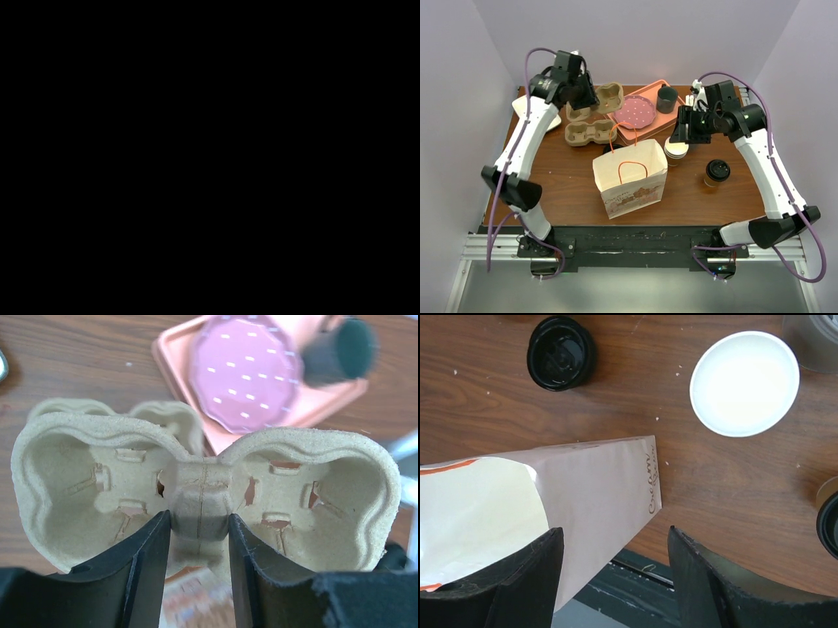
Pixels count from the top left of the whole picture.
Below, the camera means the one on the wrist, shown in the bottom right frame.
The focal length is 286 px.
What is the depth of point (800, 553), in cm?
37.7
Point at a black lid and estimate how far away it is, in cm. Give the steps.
Position in the image: (561, 352)
Edges: (527, 353), (596, 353)
Span in the image = 596 − 527 = 69 px
Physical span ≈ 9.3 cm
Depth = focal length × physical span / span in the image = 286 × 9.3 / 69 = 38.5 cm
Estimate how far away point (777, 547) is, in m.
0.386
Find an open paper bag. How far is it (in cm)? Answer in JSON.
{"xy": [589, 503], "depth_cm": 24.0}
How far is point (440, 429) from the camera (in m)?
0.597
